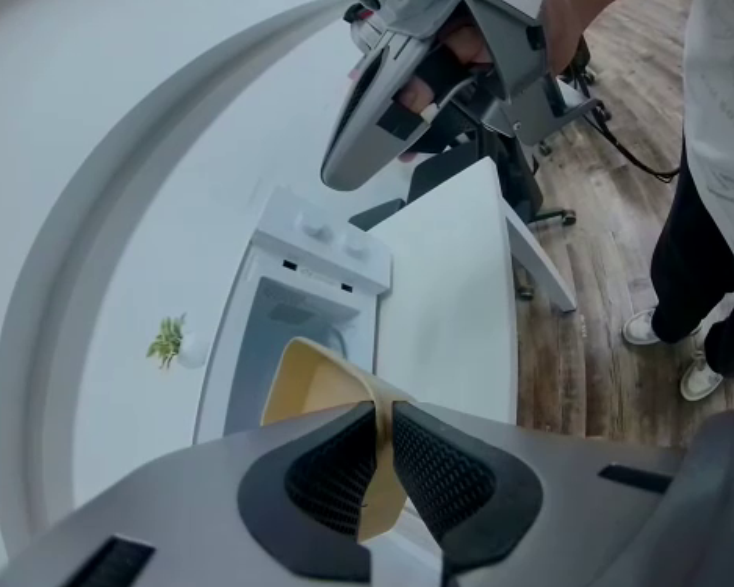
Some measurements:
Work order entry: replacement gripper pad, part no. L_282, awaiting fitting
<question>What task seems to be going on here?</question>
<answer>Moving a yellow container into or out of a microwave-like appliance</answer>
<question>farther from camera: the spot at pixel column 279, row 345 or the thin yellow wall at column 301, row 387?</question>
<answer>the spot at pixel column 279, row 345</answer>
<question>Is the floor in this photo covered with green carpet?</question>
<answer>No, it looks like wood planks.</answer>
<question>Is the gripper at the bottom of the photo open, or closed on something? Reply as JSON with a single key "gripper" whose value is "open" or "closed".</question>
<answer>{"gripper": "closed"}</answer>
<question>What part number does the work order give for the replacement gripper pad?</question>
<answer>L_282</answer>
